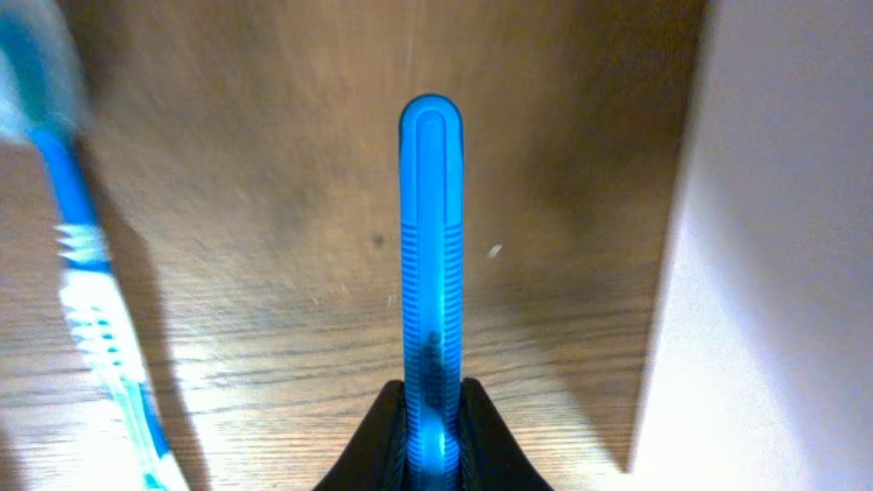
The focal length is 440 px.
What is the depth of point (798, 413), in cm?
16.1
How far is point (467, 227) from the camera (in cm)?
13.5
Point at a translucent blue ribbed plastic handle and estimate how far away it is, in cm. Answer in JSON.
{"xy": [431, 130], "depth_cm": 6.9}
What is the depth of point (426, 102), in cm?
6.8
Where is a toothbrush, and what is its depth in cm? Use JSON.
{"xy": [41, 90], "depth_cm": 10.8}
